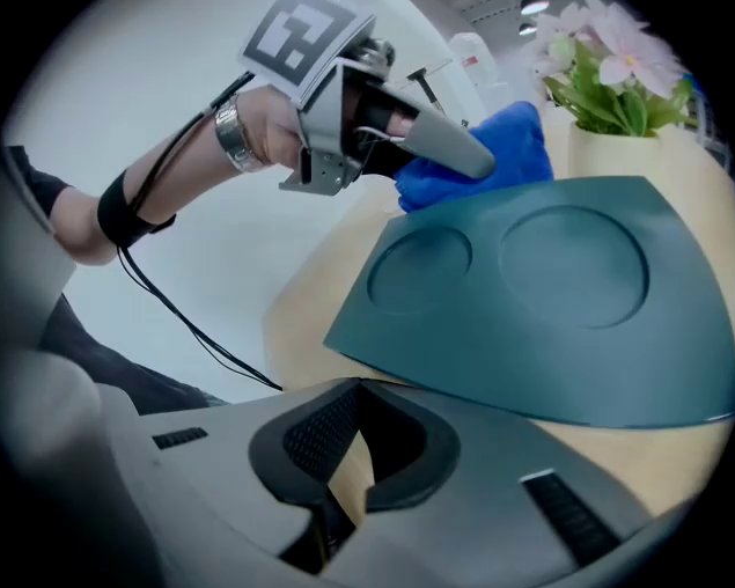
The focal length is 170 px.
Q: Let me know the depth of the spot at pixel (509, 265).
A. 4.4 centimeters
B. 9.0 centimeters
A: B. 9.0 centimeters
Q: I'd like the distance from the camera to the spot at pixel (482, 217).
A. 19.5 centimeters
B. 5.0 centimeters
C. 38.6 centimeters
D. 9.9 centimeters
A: D. 9.9 centimeters
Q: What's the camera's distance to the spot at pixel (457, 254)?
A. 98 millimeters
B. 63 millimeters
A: A. 98 millimeters
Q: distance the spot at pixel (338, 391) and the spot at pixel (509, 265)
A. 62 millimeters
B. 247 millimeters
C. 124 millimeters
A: C. 124 millimeters
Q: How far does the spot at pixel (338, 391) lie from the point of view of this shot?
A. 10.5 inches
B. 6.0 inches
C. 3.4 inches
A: C. 3.4 inches
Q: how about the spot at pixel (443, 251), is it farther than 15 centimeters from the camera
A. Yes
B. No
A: B. No
